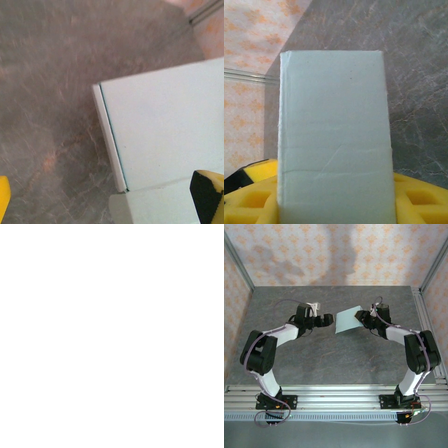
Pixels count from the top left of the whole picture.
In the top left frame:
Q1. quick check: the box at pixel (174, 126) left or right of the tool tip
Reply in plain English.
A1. Confirmed: right.

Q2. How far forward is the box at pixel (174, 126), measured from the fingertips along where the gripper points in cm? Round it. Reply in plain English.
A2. 8 centimeters forward.

